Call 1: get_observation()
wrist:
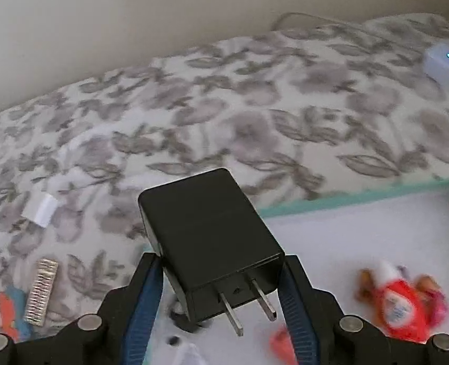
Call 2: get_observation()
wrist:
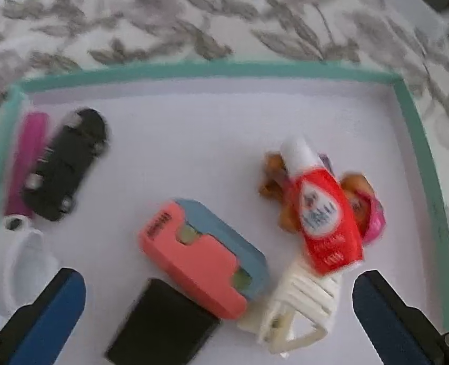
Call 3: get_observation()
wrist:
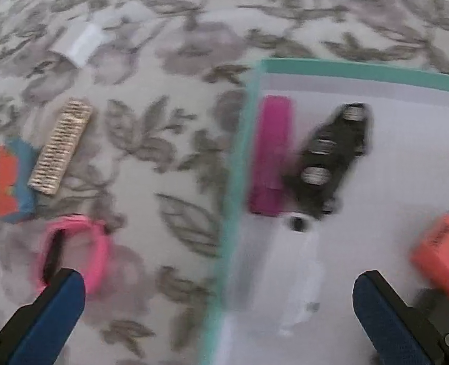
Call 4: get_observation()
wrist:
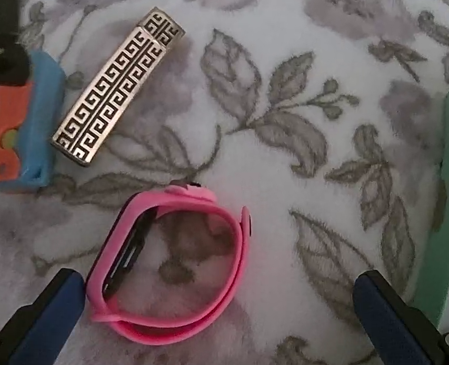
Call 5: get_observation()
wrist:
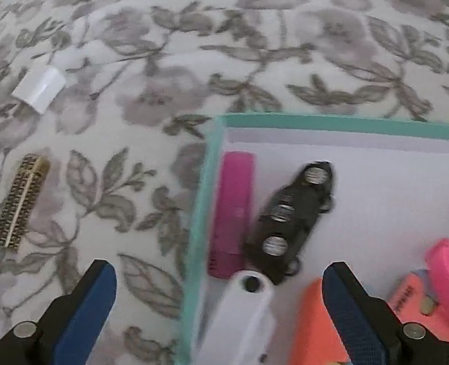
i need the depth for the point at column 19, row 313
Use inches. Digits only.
7.7
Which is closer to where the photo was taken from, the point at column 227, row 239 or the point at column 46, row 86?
point at column 227, row 239
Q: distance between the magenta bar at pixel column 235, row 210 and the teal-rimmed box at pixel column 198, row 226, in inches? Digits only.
1.2
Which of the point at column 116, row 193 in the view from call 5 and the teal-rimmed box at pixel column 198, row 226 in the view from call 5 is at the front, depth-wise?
teal-rimmed box at pixel column 198, row 226 in the view from call 5
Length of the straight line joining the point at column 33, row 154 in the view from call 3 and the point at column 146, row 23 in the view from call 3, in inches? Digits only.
6.3
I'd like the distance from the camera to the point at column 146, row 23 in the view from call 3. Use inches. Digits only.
10.8
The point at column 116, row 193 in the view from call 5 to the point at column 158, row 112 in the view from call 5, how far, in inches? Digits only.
2.8
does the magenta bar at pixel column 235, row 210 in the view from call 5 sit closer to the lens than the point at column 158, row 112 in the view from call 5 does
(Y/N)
Y.
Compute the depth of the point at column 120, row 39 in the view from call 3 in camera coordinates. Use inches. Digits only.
11.1
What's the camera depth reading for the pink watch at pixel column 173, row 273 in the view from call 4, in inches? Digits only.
4.8
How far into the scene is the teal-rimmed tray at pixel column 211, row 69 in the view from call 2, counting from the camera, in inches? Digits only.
8.3
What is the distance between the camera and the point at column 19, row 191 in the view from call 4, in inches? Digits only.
5.2
